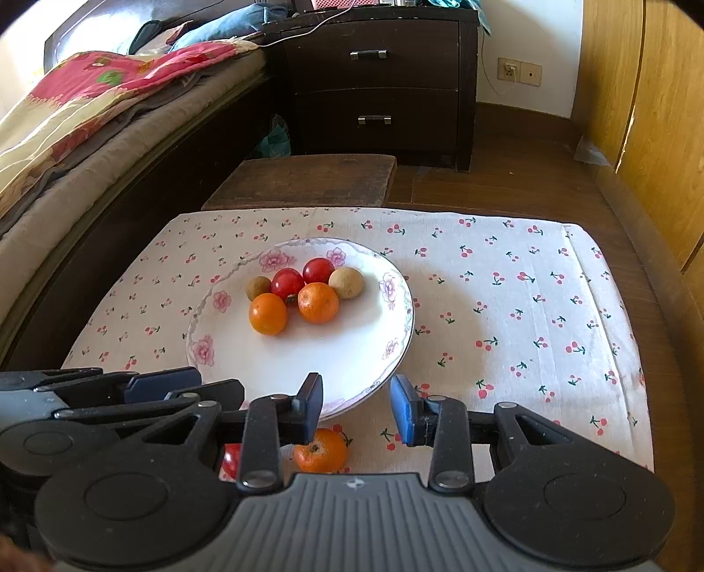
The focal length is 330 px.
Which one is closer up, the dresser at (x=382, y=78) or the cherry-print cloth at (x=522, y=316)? The cherry-print cloth
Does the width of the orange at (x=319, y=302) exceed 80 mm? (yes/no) No
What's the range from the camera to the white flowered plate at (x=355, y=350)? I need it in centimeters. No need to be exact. About 26 cm
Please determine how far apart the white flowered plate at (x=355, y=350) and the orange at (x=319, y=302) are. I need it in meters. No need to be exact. About 0.05 m
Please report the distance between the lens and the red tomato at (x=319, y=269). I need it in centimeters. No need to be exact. About 29 cm
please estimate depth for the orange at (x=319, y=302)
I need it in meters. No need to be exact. About 0.26 m
